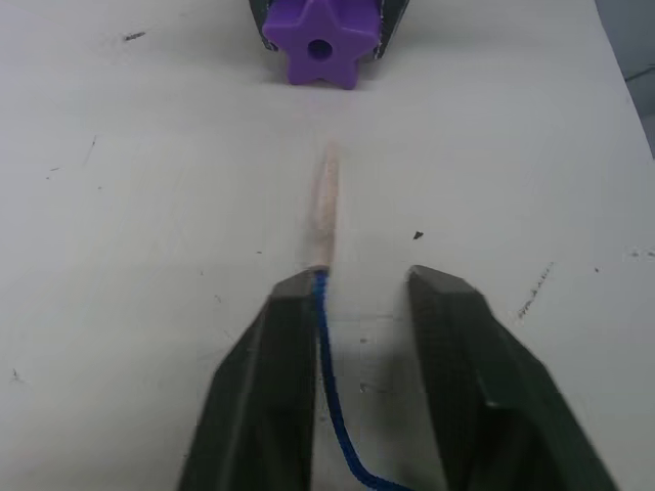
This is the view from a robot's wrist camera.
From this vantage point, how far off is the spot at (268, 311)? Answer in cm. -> 7.6 cm
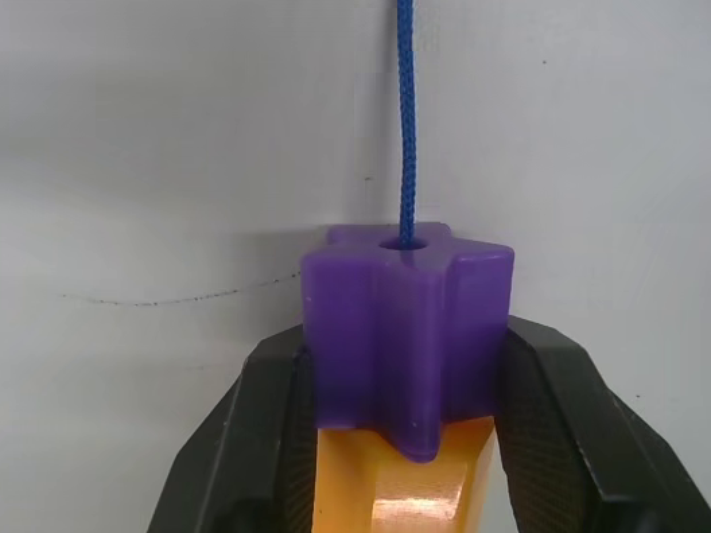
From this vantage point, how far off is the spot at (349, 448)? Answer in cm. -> 9.0 cm
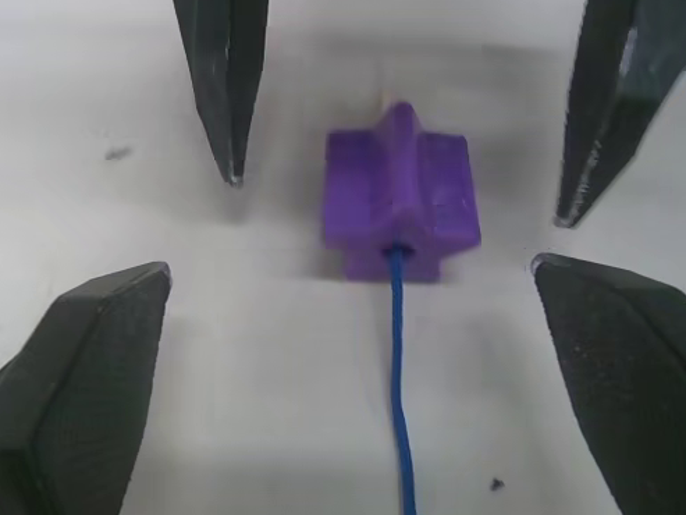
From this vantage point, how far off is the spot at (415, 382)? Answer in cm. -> 11.3 cm
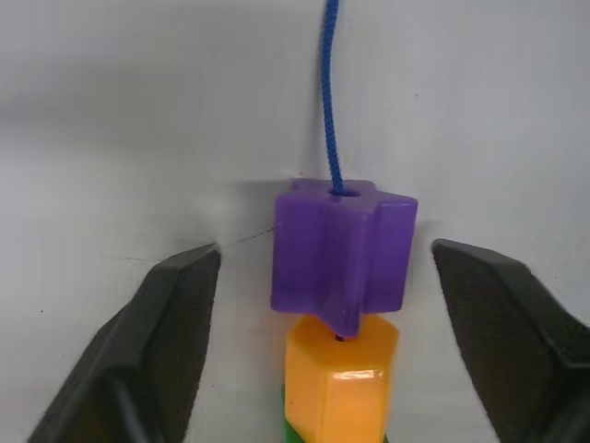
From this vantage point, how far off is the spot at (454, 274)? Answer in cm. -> 9.4 cm
